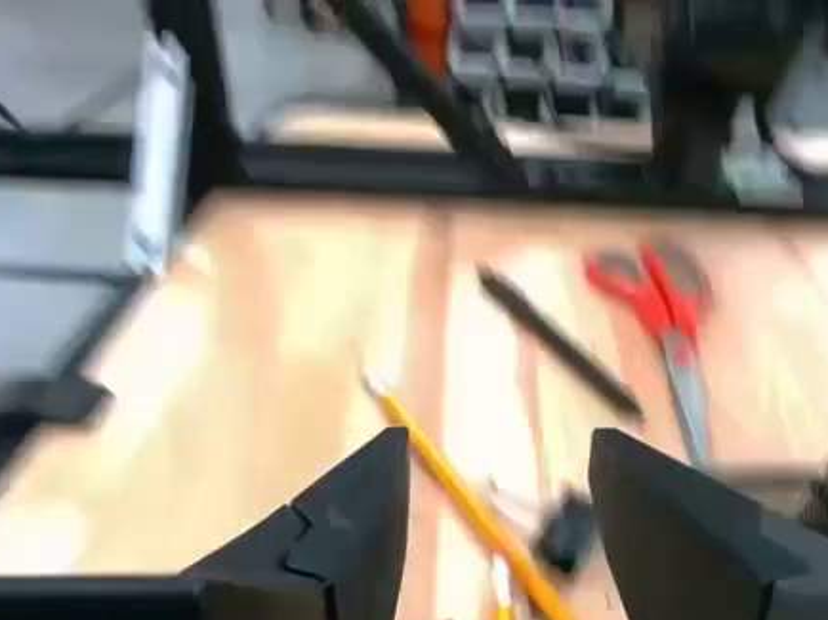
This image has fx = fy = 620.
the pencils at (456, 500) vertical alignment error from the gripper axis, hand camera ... 0.09 meters down.
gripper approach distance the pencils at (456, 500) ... 0.12 meters.
